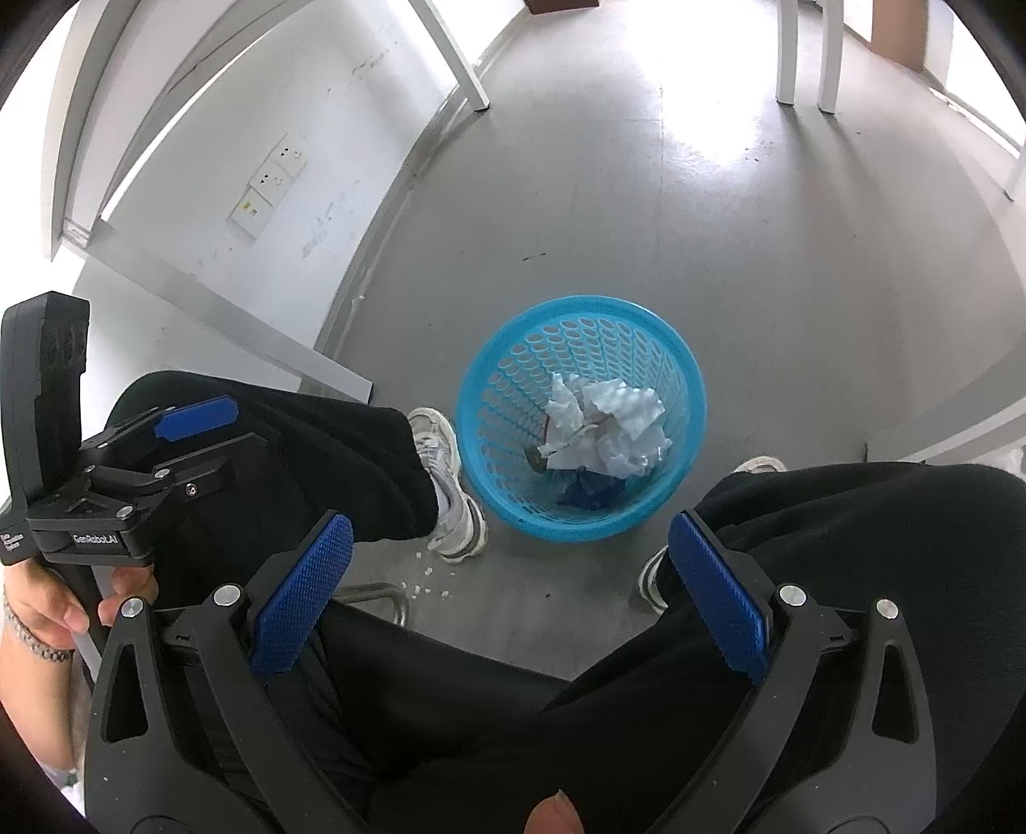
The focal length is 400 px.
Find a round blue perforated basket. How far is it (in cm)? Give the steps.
Pixel: (478, 379)
Endpoints: (460, 442), (706, 394)
Size in pixels = sqrt((706 - 460)^2 + (442 - 394)^2) = 251 px
Actual size: about 26.9 cm
Distance from the camera = focal length * actual size / size in pixels = 400 * 26.9 / 251 = 42.9 cm
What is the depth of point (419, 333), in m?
0.835
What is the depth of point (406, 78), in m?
0.879
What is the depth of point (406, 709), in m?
0.189
